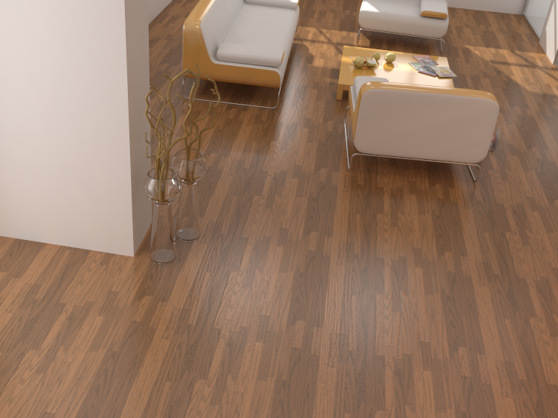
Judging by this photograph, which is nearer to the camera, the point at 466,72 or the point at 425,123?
the point at 425,123

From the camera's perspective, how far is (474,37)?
24.7 feet

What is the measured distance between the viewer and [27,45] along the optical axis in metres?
3.09

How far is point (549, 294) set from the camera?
375cm

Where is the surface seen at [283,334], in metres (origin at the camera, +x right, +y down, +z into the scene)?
(0.02, 0.62, 3.29)

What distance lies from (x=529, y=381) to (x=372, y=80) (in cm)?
262

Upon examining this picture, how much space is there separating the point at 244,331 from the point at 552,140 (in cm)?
338

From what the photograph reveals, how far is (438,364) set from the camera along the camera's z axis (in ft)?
10.6

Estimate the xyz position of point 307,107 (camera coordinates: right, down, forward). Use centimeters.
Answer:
(24, -86, 558)

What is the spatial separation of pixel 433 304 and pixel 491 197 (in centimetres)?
131

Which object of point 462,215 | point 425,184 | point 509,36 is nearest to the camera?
point 462,215

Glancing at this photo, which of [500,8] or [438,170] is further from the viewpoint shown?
[500,8]

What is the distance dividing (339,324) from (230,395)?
28.4 inches

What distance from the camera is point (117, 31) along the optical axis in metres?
2.99

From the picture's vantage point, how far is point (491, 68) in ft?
22.1

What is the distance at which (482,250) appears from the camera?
404cm

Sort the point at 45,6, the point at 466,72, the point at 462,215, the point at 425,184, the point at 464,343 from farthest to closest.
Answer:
the point at 466,72 > the point at 425,184 > the point at 462,215 > the point at 464,343 > the point at 45,6

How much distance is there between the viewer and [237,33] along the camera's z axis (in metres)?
5.92

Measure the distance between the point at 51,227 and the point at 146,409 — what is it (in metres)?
1.32

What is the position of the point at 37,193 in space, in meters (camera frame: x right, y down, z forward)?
(-1.31, -0.08, 3.55)

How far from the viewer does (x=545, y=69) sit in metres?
6.83

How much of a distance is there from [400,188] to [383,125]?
450 mm

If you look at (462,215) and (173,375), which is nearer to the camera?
(173,375)
